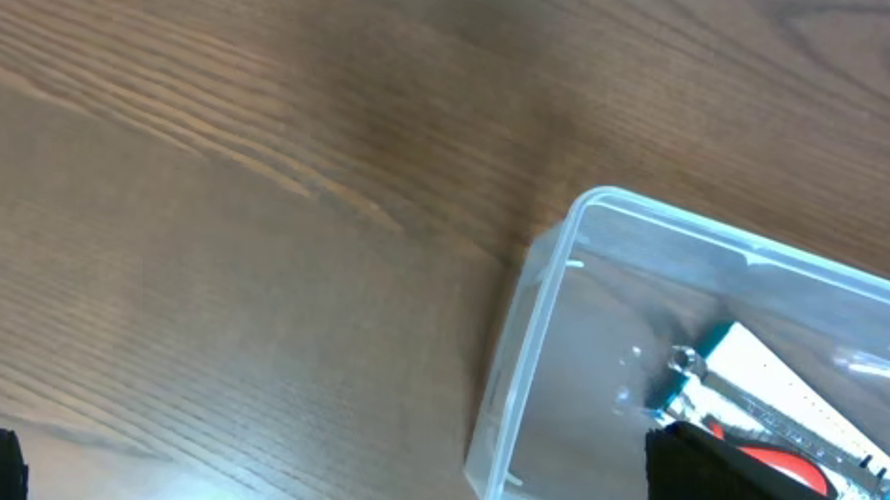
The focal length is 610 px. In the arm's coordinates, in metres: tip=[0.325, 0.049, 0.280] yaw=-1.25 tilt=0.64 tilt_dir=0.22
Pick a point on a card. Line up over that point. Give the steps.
Card: at (776, 406)
Where the gripper would land: (321, 376)
Gap right in the picture ≈ 0.268 m
Gap up in the picture ≈ -0.016 m
Picture right, in the arm's axes = (cos(yaw), sin(yaw)) = (cos(-1.25), sin(-1.25)) = (0.315, -0.949)
Picture up, in the arm's axes = (-sin(yaw), cos(yaw)) = (0.949, 0.315)
Move = gap right × picture right + gap up × picture up = 0.268 × (0.315, -0.949) + (-0.016) × (0.949, 0.315) = (0.069, -0.259) m
Goal = tip + move = (0.325, 0.049) + (0.069, -0.259) = (0.394, -0.210) m
Length of the move = √(0.069² + (-0.259)²) = 0.268 m
Lined up already (within 0.02 m)? 0.268 ≥ 0.02, so no
